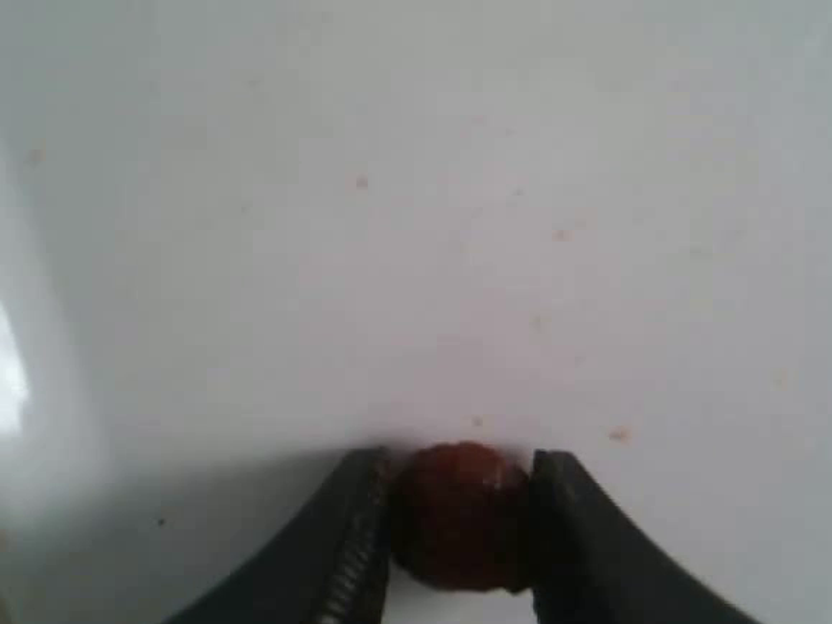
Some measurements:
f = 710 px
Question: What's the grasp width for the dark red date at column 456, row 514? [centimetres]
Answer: approximately 2.1 cm

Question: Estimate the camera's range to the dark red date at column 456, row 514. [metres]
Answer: approximately 0.105 m

